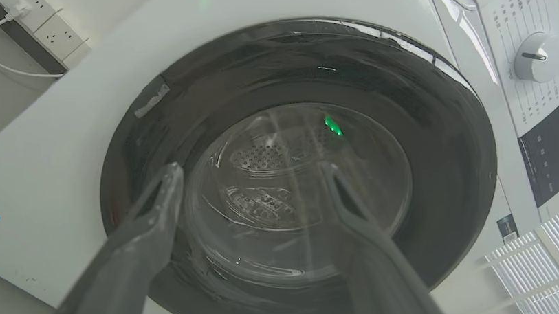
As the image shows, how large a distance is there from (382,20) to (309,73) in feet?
0.294

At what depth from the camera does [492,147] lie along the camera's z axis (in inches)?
16.11

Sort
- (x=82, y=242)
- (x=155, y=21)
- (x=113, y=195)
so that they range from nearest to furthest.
(x=155, y=21) < (x=113, y=195) < (x=82, y=242)

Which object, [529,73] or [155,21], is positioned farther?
[529,73]

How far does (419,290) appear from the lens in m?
0.066

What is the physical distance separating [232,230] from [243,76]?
0.266m

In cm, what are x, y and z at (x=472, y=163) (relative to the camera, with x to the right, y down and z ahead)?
(22.9, 0.8, 41.3)

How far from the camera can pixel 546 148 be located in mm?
518

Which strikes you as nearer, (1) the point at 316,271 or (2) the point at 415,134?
(2) the point at 415,134

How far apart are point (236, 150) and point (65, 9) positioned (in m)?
0.755

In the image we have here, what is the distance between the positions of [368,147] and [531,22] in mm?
232

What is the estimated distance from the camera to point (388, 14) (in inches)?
13.54

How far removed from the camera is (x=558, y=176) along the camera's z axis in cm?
57.7

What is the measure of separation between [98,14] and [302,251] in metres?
0.819

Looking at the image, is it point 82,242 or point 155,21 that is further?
point 82,242

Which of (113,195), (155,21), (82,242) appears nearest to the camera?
(155,21)

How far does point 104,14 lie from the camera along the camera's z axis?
86.8cm

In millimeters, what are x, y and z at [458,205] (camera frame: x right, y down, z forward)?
(231, 63, 449)

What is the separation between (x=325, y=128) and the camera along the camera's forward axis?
452mm

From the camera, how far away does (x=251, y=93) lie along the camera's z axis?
35.7 cm

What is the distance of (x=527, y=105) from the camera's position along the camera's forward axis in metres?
0.453

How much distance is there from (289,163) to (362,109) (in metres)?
0.139

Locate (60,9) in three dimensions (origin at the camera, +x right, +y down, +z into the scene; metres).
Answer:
(-0.585, -0.396, 0.844)
